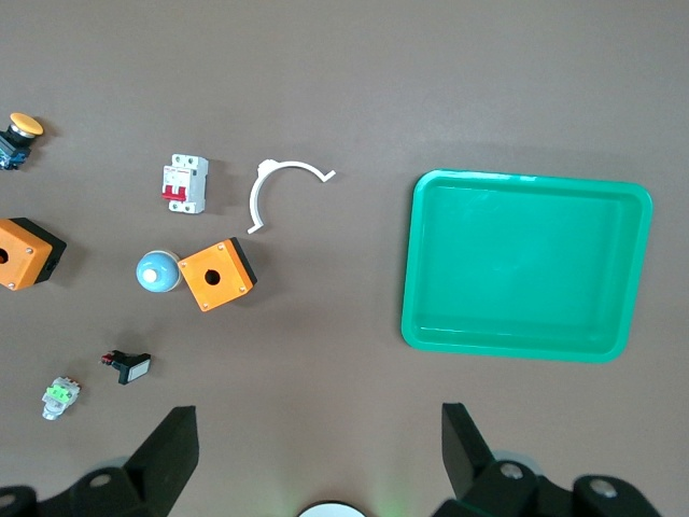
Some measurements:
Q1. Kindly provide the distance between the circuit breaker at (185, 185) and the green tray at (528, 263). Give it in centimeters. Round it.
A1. 50

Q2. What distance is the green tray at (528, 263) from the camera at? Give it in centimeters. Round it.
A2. 61

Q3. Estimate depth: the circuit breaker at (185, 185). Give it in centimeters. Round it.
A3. 55

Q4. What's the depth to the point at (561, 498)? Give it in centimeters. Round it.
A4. 10

